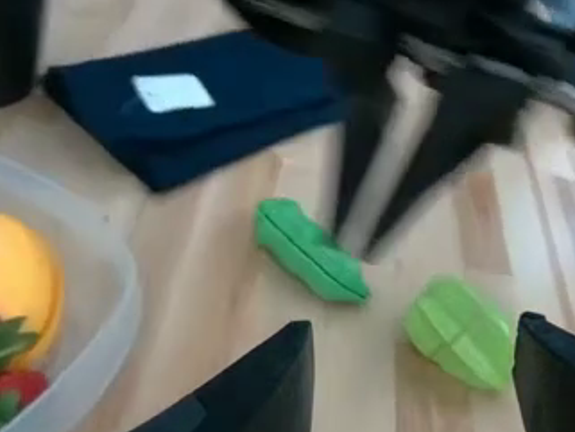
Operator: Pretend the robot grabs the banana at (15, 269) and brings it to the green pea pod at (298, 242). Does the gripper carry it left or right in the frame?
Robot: right
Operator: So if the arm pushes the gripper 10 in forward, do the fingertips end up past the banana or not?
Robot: Yes.
